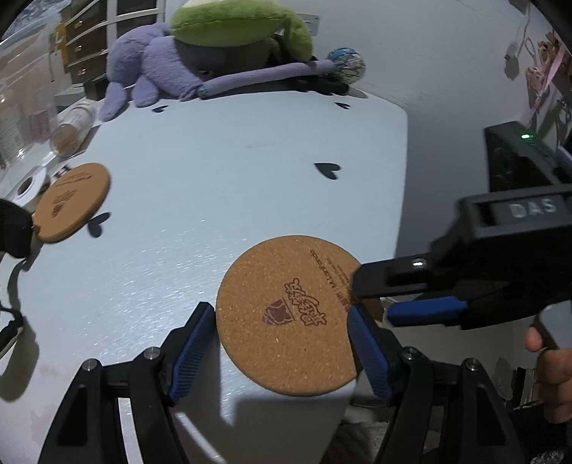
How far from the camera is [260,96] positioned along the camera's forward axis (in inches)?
12.38

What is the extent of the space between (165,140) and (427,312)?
0.288 m

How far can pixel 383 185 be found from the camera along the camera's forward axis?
21.6 cm

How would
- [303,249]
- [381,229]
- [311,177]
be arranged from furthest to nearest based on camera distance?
[311,177] > [381,229] > [303,249]

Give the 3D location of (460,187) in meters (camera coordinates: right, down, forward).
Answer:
(0.441, -0.120, 0.461)

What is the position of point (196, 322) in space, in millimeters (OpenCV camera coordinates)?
(-40, 40, 94)

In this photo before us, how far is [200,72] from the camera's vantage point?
291 mm

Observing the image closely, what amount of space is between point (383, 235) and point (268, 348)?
0.407ft

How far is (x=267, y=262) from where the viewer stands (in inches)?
5.32

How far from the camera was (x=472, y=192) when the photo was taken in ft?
1.468

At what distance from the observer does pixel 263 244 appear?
14.2cm

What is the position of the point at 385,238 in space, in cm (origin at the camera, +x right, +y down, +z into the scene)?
(7.9, 0.4, 17.4)

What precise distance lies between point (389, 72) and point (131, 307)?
1.854ft

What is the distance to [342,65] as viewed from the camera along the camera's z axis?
0.328 metres

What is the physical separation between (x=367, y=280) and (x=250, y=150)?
167 mm

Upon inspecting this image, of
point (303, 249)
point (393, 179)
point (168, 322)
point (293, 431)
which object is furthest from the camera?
point (393, 179)

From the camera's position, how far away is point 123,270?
124 mm

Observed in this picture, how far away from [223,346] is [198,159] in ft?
0.544

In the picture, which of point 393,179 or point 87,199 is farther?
point 393,179

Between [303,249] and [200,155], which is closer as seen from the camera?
[303,249]

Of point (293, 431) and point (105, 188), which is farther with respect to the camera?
point (105, 188)

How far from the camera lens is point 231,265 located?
0.140 metres

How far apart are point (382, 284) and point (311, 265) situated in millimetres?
47
